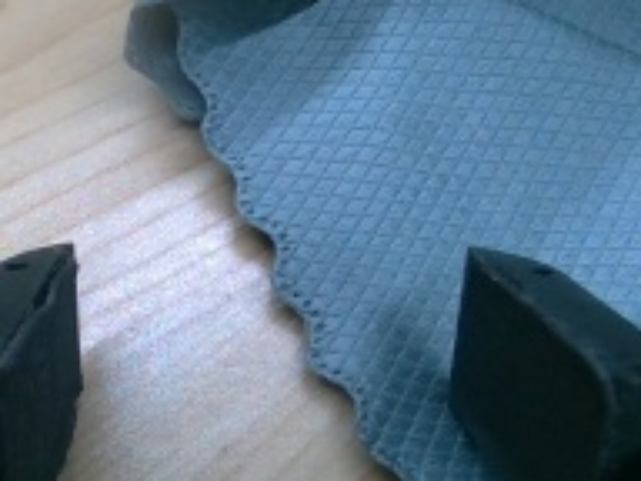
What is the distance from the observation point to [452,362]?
3.76 inches

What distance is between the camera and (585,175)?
4.61 inches

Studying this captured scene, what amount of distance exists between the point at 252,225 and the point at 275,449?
34 millimetres

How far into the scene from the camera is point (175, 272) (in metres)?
0.12

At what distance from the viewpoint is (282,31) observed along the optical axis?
0.13m

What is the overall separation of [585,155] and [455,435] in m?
0.05

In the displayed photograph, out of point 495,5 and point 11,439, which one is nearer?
point 11,439

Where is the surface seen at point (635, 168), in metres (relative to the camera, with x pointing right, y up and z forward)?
(0.047, 0.011, 0.119)

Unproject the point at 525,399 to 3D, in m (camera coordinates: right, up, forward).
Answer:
(0.021, -0.017, 0.080)

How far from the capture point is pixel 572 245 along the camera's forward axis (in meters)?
0.11

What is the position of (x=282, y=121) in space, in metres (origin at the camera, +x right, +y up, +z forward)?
(-0.007, 0.019, 0.116)

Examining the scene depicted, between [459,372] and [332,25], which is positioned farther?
[332,25]

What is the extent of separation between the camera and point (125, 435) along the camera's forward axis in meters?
0.10

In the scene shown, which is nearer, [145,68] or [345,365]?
[345,365]

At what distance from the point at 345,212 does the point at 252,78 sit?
30 mm

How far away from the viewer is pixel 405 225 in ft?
0.35

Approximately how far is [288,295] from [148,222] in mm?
30

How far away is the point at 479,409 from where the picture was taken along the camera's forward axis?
0.09 meters

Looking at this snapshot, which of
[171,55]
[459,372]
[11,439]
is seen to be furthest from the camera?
[171,55]

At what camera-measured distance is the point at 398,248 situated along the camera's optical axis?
0.349ft

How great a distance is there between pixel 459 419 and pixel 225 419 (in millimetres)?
33

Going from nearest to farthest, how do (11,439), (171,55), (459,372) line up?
(11,439) < (459,372) < (171,55)

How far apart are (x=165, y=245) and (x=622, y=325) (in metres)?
0.07
